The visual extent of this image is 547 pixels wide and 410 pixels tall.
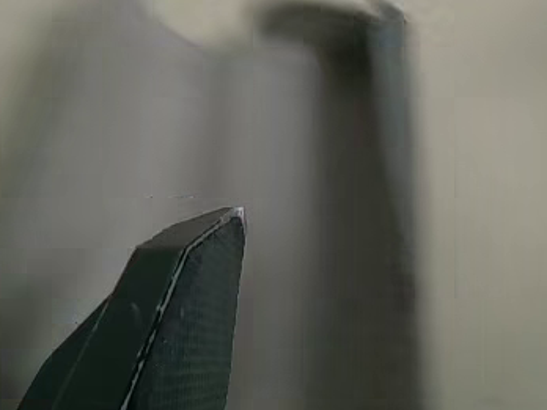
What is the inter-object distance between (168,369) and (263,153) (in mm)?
144

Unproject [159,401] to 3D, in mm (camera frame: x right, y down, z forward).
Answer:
(-12, 21, 68)

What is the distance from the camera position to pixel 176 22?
0.236 metres

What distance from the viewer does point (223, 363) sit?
9.2 centimetres

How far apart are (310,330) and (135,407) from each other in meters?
0.114

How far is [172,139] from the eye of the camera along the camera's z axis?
211 millimetres

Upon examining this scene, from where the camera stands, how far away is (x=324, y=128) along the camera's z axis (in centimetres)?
21.5

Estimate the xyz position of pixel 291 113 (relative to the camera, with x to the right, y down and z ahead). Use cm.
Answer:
(0.7, -3.2, 21.8)

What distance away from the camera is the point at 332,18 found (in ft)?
0.785

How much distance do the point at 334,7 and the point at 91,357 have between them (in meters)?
0.203

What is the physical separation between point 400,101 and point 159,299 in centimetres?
16.6

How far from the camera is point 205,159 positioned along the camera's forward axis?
0.208 m

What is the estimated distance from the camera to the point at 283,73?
226 millimetres

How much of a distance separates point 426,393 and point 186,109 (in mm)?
122

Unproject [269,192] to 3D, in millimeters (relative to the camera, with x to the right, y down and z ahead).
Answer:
(-1, -4, 202)

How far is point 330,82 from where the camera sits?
22.4 centimetres

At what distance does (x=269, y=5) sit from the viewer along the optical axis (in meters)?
0.242
